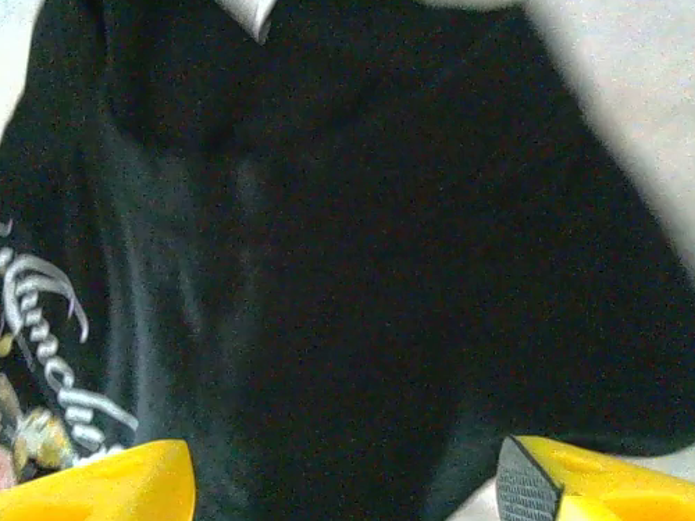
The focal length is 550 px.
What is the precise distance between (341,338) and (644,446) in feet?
0.265

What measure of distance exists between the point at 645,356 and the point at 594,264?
0.025 m

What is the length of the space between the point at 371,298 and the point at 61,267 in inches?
6.00

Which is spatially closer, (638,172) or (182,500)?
(182,500)

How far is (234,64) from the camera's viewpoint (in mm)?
169

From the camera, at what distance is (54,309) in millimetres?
236

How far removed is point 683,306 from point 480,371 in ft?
0.164

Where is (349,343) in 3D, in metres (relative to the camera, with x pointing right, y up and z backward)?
(0.001, -0.024, -0.155)

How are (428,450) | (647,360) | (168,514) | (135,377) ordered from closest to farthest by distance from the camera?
(168,514) < (647,360) < (428,450) < (135,377)

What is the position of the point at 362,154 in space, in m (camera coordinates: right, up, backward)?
(0.004, 0.029, -0.152)

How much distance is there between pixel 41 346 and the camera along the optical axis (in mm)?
244

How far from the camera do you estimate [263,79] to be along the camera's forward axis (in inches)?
6.49

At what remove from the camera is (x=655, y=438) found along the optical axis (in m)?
0.131

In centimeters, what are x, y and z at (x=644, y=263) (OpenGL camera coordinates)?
(7.0, -0.1, -12.9)

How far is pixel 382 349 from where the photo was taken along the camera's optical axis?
153 millimetres

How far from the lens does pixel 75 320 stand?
23.0 centimetres

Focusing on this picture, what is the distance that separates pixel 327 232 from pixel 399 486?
0.077m

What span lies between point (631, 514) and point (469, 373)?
2.99 inches

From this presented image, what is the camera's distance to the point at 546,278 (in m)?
0.138

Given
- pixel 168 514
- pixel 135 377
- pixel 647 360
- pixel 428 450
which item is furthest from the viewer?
pixel 135 377

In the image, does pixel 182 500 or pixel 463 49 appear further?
pixel 463 49

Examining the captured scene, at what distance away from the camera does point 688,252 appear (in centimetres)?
12.9

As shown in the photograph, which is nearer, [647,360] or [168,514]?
[168,514]
